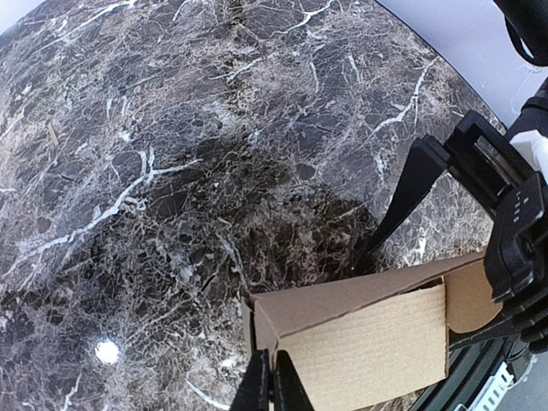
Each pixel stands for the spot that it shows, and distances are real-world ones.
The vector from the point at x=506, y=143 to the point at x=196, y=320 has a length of 23.5cm.
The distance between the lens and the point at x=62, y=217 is 22.1cm.
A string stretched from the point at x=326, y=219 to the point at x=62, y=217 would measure 23.9cm.
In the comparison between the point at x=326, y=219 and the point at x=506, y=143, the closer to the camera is the point at x=506, y=143.
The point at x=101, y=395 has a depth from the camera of 19.0cm.
